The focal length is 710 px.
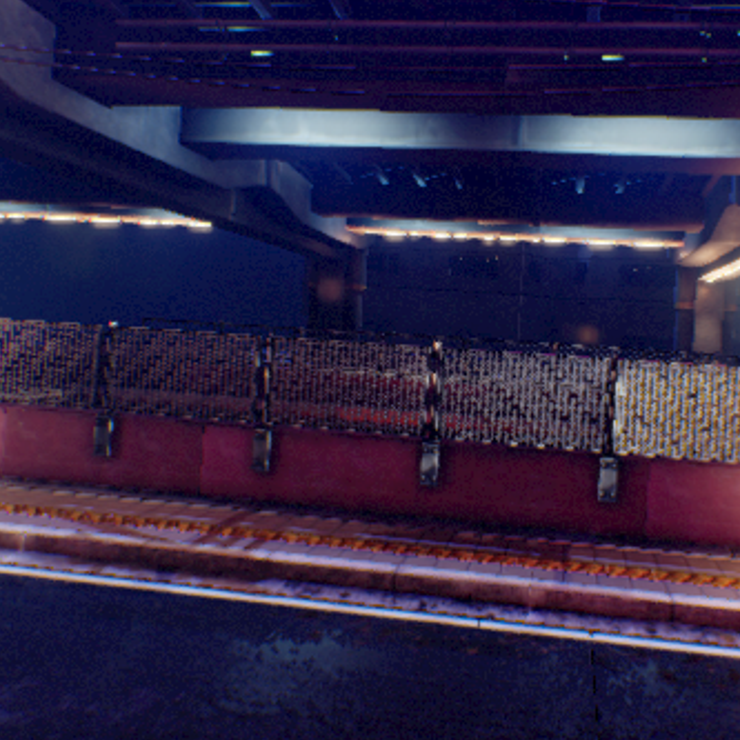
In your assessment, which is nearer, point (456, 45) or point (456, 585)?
point (456, 585)

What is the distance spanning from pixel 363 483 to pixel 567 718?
4.98 meters

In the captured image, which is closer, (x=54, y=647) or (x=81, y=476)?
(x=54, y=647)

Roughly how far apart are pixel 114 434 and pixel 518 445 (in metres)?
5.64

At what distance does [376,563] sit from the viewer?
7.70 metres

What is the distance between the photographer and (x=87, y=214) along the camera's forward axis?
4263cm

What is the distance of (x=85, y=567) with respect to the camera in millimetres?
8059

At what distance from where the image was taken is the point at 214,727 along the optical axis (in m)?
5.04

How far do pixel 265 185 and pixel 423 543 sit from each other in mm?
22690

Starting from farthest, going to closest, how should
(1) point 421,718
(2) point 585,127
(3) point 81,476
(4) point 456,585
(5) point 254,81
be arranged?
(2) point 585,127
(5) point 254,81
(3) point 81,476
(4) point 456,585
(1) point 421,718

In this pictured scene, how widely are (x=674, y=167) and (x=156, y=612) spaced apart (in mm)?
18669

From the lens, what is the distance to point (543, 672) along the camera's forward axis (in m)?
5.75

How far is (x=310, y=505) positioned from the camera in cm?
987

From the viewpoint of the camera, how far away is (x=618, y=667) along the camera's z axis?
581 centimetres

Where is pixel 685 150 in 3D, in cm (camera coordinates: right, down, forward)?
(884, -616, 1836)

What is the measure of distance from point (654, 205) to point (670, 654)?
26.7 meters

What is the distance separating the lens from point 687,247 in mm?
32060

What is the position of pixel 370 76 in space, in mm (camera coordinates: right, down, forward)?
(70, -6438, 15258)

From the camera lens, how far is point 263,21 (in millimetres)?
15512

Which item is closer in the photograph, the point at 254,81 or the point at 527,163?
the point at 254,81

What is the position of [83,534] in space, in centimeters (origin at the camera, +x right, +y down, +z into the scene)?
(-304, 175, 853)

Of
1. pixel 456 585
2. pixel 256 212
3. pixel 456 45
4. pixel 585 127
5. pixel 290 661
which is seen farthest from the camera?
pixel 256 212

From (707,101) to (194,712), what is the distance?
48.0 ft
